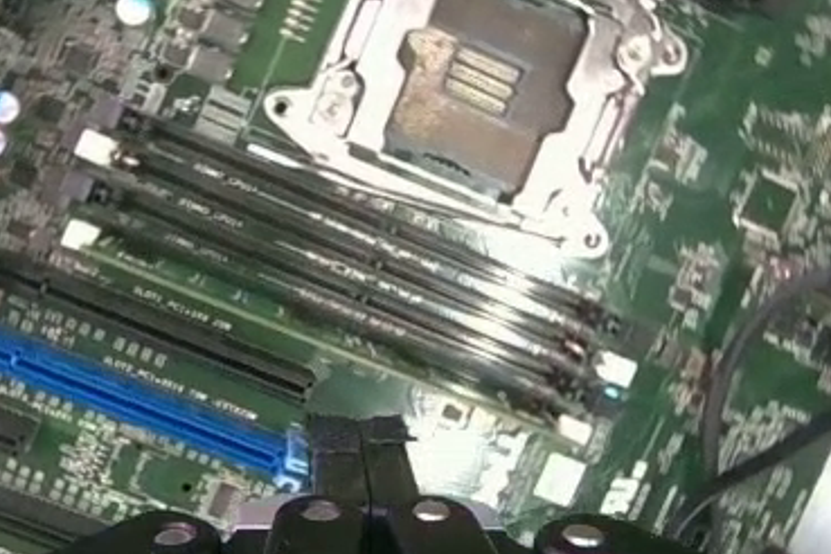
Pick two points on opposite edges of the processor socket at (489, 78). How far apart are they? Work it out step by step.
Physical span ≈ 8.4 cm
Edges: (339, 25), (628, 127)
Apparent span = sqrt((628 - 339)^2 + (127 - 25)^2) = 306 px
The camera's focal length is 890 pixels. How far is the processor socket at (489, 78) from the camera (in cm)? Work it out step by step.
Distance from the camera = focal length * physical span / apparent span = 890 * 8.4 / 306 = 24.4 cm
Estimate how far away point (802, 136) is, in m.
0.25
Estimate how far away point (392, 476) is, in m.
0.13
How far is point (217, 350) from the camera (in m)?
0.23
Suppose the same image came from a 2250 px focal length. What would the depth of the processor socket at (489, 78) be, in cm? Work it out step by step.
Distance from the camera = focal length * physical span / apparent span = 2250 * 8.4 / 306 = 61.8 cm
